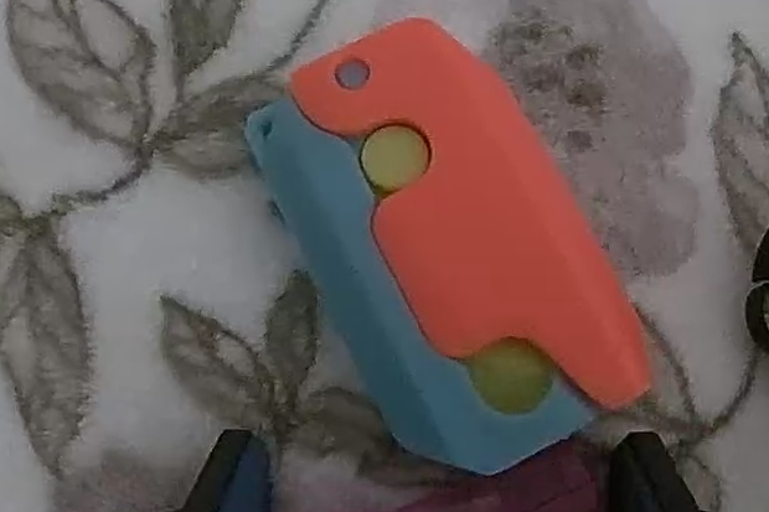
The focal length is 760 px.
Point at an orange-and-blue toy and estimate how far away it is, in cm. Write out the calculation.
Location: (475, 300)
Opposite edges: (341, 48), (550, 442)
Span in the image = sqrt((550 - 341)^2 + (442 - 48)^2) = 446 px
True span ≈ 6.9 cm
Distance = focal length * true span / span in the image = 760 * 6.9 / 446 = 11.8 cm
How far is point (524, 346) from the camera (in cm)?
11.1
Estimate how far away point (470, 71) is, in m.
0.119
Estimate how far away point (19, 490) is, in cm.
11.9
